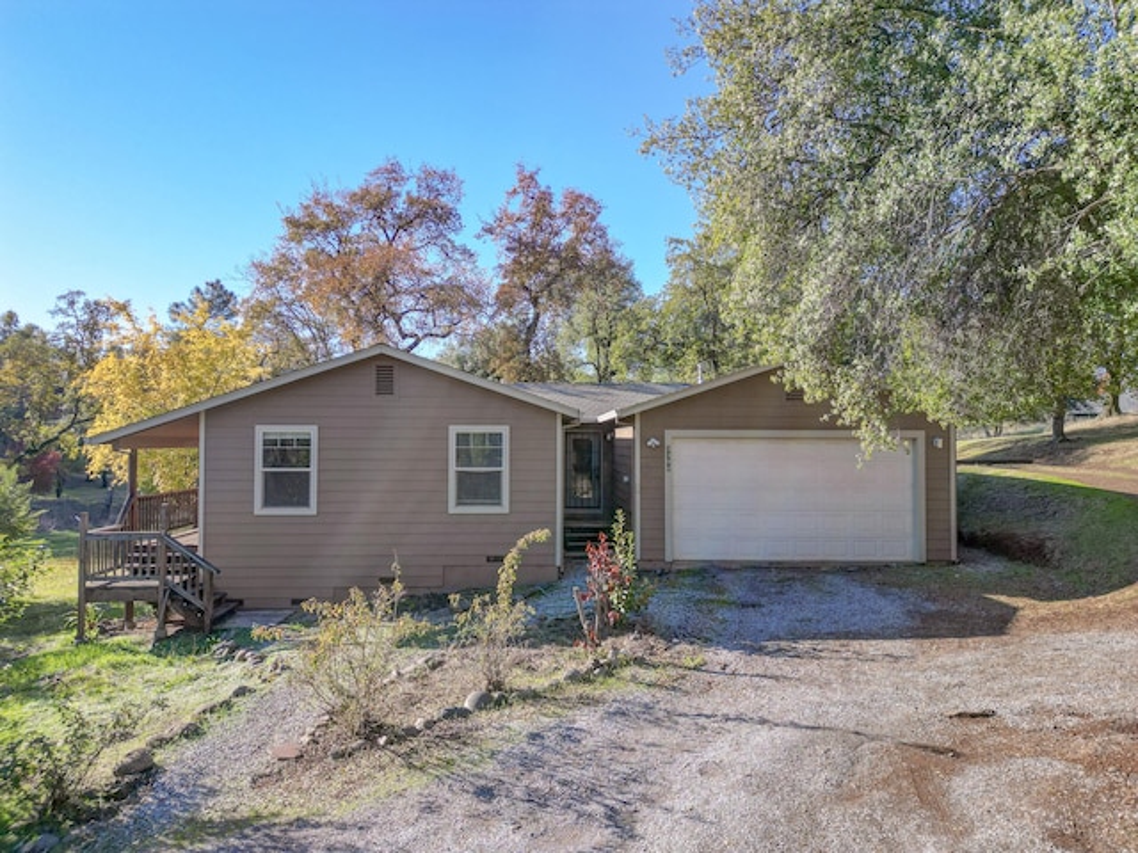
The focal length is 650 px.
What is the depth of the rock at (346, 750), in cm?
437.9
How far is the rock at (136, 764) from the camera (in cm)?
436.9
